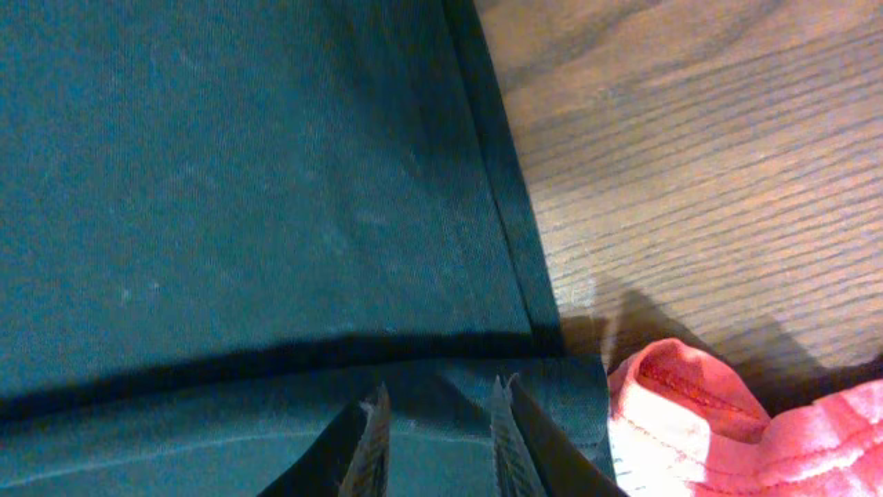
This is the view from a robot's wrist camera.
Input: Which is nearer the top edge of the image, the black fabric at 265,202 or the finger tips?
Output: The black fabric at 265,202
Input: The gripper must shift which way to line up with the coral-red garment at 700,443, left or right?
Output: Right
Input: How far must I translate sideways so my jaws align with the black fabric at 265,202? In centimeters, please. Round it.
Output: Left: 6 cm
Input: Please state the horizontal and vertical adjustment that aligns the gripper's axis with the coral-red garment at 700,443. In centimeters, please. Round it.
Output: Right: 8 cm; down: 4 cm
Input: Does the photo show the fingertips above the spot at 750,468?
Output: Yes
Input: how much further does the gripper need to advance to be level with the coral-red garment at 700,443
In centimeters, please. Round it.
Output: ~3 cm
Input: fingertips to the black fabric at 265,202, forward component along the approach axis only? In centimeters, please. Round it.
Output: ~7 cm
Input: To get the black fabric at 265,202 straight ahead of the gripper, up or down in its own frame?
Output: Up
